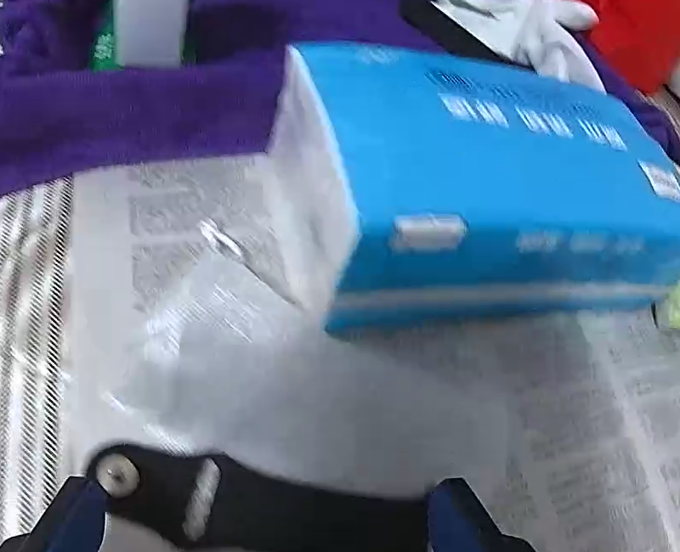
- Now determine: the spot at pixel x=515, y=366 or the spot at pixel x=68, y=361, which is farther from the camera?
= spot at pixel x=515, y=366
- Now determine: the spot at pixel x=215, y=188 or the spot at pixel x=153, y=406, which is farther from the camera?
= spot at pixel x=215, y=188
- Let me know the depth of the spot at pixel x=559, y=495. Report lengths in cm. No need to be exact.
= 15
